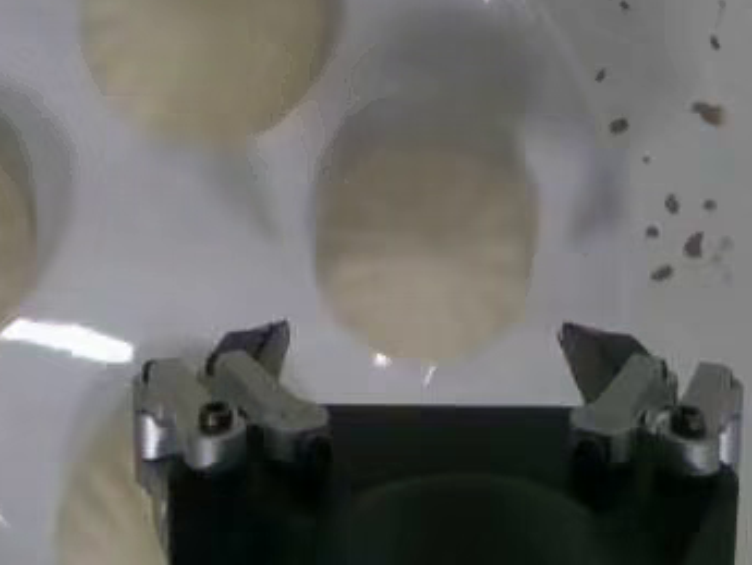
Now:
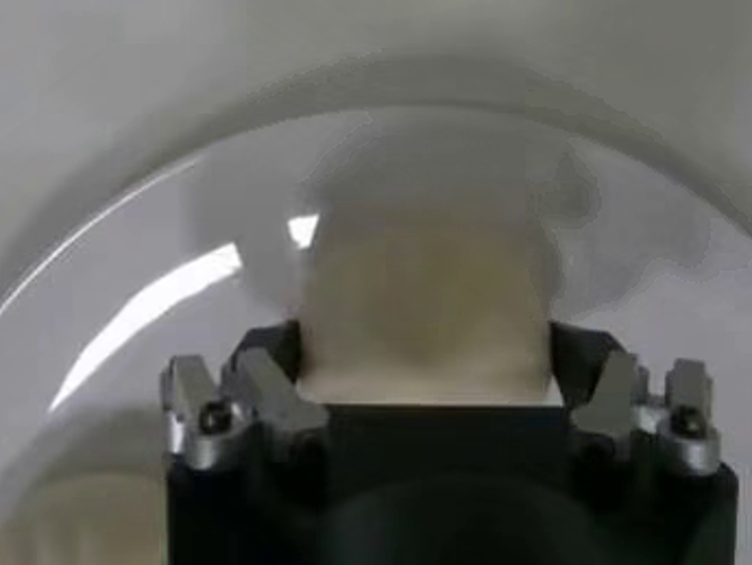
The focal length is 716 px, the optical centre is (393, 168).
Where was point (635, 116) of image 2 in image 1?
out of view
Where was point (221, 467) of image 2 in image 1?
on the gripper
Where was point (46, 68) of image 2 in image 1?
out of view
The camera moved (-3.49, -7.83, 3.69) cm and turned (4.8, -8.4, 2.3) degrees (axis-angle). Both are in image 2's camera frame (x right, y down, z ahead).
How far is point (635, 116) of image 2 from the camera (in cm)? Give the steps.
Match in image 1: out of view, so can't triangulate
Depth: about 24.7 cm
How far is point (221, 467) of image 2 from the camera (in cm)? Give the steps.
Match in image 1: it moves with the camera, so can't triangulate
Depth: about 14.3 cm
